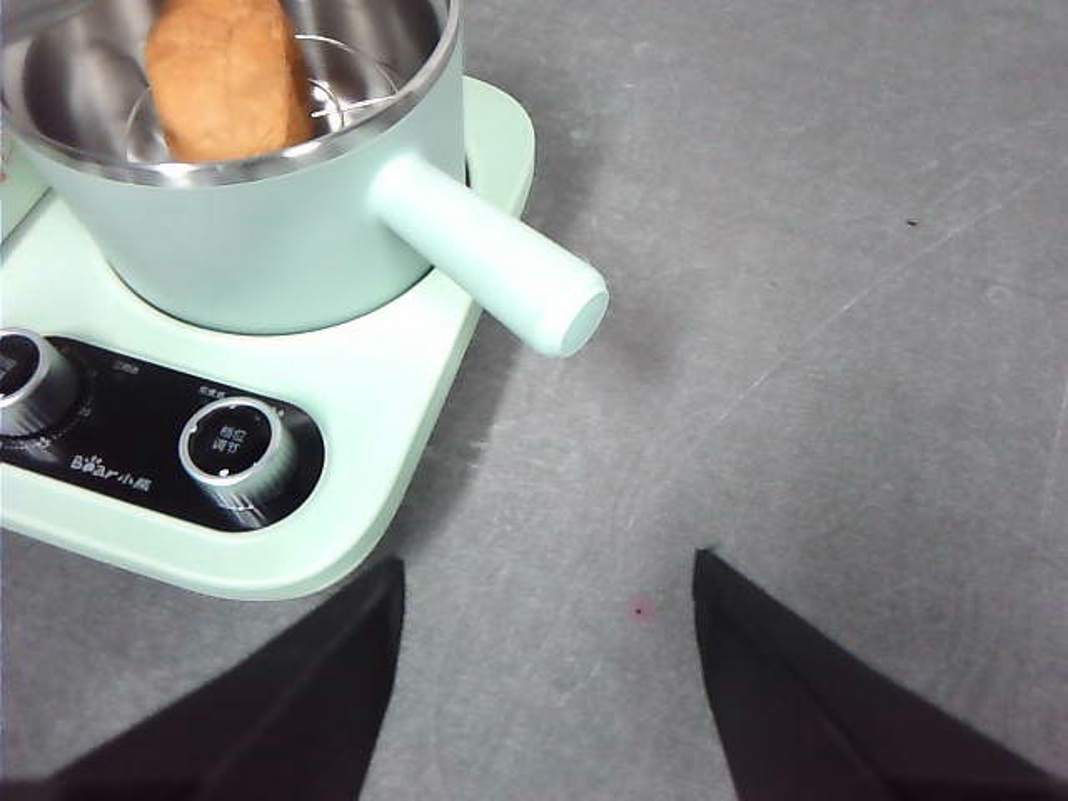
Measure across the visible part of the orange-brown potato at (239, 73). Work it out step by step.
Real span ≈ 4.9 cm
Edges: (150, 87), (300, 64)
Apparent span = √((300 - 150)² + (87 - 64)²) = 152 px
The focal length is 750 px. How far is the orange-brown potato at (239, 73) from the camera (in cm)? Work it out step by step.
Depth = focal length · real span / apparent span = 750 · 4.9 / 152 = 24.2 cm
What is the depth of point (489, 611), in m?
0.302
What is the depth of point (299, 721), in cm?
8.2
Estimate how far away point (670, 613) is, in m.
0.305
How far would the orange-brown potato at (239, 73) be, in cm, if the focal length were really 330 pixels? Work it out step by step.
Depth = focal length · real span / apparent span = 330 · 4.9 / 152 = 10.6 cm
